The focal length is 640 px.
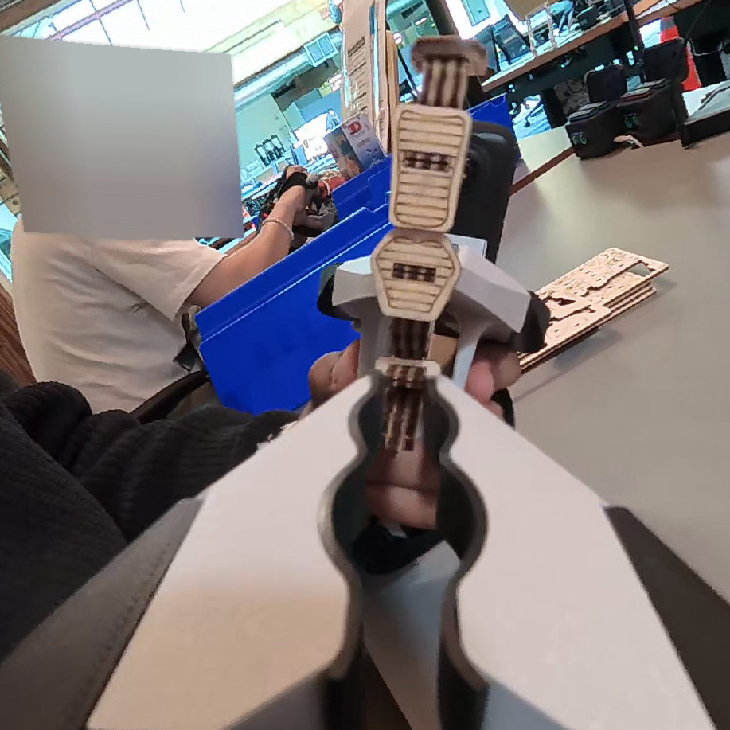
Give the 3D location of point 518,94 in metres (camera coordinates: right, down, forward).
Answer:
(0.772, -1.304, 3.262)

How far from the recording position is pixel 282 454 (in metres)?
0.105

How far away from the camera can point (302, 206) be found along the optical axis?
1234mm

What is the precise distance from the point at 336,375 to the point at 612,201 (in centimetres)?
53.7

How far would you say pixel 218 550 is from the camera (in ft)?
0.278

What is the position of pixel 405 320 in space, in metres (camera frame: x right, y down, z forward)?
(0.010, -0.009, 0.142)

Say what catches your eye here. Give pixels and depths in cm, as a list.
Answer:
- blue bin (279, 333): 59.8 cm
- flat wooden sheet (594, 291): 46.9 cm

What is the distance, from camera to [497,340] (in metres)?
0.235

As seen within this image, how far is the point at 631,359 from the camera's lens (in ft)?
1.248

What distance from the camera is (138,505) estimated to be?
1.254 ft

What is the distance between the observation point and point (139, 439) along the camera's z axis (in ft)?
1.348

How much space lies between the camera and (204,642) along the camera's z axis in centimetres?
7.2
